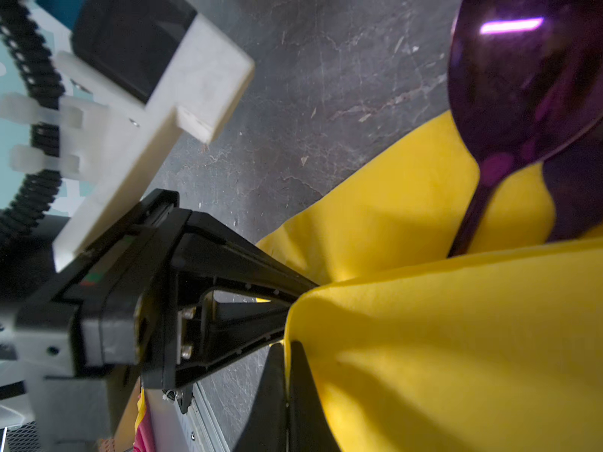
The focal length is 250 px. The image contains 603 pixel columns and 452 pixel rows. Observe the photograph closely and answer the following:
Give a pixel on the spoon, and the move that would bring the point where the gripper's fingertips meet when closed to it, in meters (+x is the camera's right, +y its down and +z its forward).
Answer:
(527, 86), offset (0.068, -0.083, -0.024)

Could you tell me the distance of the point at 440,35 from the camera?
89mm

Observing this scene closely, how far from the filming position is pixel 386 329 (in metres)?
0.09

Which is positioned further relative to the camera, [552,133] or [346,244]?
[346,244]

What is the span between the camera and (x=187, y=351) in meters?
0.11

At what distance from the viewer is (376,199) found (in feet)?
0.36

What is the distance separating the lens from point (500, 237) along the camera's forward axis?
81 millimetres

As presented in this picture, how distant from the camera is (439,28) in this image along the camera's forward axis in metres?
0.09

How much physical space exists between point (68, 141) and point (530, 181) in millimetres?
147

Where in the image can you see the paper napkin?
[481,332]

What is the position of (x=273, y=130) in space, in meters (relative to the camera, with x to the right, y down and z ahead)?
(-0.019, -0.059, 0.163)

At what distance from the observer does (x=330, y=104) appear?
0.13 m

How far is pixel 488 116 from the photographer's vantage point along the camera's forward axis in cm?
7.8

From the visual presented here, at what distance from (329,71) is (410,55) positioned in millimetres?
42

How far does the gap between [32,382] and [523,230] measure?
14.2cm

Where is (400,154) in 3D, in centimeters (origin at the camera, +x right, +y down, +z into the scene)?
(3.9, -2.6, 10.1)

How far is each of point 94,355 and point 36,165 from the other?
63 millimetres

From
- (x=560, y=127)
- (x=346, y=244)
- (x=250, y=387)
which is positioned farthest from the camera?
(x=250, y=387)

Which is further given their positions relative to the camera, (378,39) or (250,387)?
(250,387)
